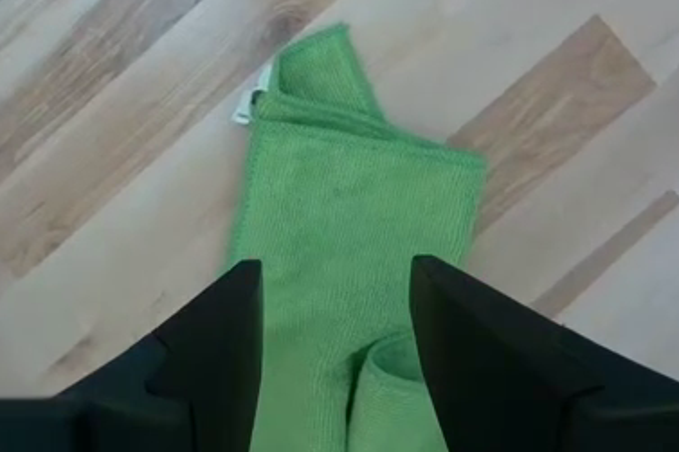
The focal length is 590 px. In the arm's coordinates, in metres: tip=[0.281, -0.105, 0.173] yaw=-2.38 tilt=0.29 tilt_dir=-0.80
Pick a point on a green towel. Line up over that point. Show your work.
Green towel: at (359, 195)
Going straight down, the gripper lands at: (303, 201)
Gap right in the image ≈ 0.026 m
Gap up in the image ≈ 0.003 m
Image right, in the arm's axes = (cos(yaw), sin(yaw)) = (cos(-2.38), sin(-2.38)) = (-0.724, -0.690)
Image up, in the arm's axes = (-sin(yaw), cos(yaw)) = (0.690, -0.724)
Move = gap right × image right + gap up × image up = 0.026 × (-0.724, -0.690) + 0.003 × (0.690, -0.724) = (-0.017, -0.020) m
Goal = tip + move = (0.281, -0.105) + (-0.017, -0.020) = (0.264, -0.125) m
Length of the move = √((-0.017)² + (-0.020)²) = 0.026 m
Lined up already (within 0.02 m)? 0.026 ≥ 0.02, so no
